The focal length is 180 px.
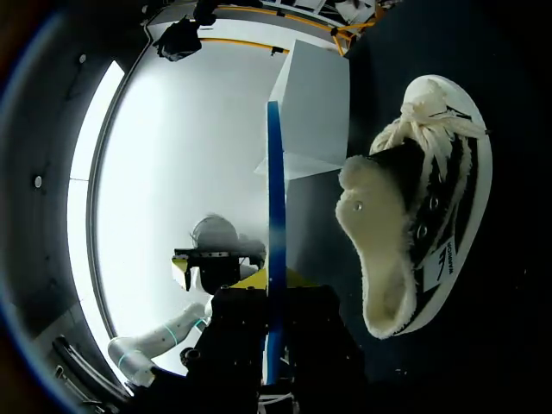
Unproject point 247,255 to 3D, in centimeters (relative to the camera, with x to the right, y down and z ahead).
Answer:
(-4.4, 7.9, 27.0)

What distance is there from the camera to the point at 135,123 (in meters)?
1.250

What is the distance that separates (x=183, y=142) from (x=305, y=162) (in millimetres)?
1369

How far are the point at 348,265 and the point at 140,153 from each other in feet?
5.831

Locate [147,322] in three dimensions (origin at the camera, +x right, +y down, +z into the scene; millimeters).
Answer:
(-1337, 1224, 1230)

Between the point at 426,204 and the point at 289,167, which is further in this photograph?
the point at 289,167

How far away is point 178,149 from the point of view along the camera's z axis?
1336 mm

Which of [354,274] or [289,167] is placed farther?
[289,167]

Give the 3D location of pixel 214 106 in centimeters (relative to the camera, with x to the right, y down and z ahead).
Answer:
(-52.6, -83.6, 133.5)

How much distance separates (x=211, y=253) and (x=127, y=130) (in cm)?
187.0

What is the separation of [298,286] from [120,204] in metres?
1.885

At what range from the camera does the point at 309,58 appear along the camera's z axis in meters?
0.293

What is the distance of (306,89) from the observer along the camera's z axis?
0.297 m

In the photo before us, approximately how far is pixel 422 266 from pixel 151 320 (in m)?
2.140

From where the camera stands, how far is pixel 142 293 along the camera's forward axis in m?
1.263

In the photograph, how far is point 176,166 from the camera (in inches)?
52.94

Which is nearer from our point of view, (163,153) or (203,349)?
(203,349)

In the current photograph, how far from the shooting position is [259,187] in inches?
58.49

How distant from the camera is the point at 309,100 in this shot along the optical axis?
0.983 ft

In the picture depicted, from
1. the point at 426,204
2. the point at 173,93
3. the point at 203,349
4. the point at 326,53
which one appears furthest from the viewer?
the point at 173,93

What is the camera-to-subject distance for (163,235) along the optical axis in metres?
1.355

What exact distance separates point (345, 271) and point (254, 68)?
1723 mm

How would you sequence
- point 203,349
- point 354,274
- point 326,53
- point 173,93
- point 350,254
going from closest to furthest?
point 203,349
point 354,274
point 350,254
point 326,53
point 173,93
